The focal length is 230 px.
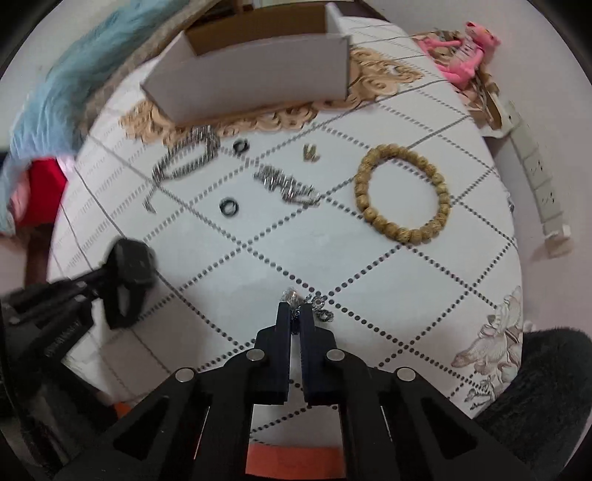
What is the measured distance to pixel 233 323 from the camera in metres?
0.143

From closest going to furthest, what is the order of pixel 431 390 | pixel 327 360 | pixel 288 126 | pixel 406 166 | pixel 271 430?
pixel 431 390, pixel 327 360, pixel 271 430, pixel 406 166, pixel 288 126

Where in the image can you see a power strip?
(533, 174)

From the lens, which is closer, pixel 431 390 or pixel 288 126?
pixel 431 390

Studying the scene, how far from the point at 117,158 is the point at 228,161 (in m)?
0.174

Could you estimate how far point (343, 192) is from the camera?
0.507 feet

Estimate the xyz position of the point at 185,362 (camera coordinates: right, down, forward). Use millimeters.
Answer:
(-80, 82, 140)

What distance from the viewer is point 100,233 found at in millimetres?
180

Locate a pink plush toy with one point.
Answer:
(463, 52)

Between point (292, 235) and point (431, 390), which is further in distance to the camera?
point (292, 235)

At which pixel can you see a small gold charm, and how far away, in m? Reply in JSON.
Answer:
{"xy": [310, 152], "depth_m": 0.165}

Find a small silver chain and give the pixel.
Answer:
(320, 307)

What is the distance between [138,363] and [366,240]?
207mm

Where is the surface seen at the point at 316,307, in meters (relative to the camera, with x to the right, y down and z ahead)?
(0.014, 0.035, 0.140)

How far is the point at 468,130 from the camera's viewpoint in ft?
0.507

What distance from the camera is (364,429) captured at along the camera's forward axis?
0.147 ft

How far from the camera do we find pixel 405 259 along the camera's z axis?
13.9cm

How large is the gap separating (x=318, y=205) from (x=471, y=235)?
12.1 cm

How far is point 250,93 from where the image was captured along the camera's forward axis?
0.166 meters

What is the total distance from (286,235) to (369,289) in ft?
0.211

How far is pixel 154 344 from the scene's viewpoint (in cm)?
14.6

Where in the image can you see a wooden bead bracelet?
(403, 194)
